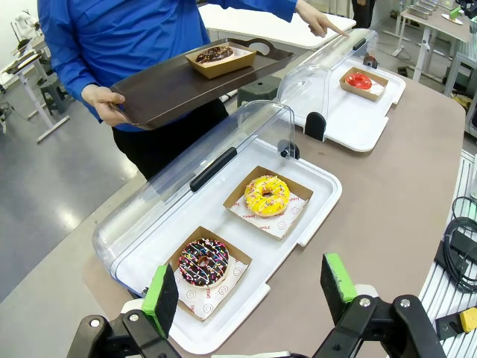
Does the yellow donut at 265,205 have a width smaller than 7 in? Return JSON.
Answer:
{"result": true}
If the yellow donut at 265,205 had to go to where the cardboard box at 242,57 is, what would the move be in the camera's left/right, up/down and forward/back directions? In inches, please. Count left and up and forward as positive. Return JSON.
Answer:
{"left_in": 1.8, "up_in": 12.7, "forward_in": 0.9}
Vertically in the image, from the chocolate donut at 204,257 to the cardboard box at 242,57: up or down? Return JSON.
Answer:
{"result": "up"}
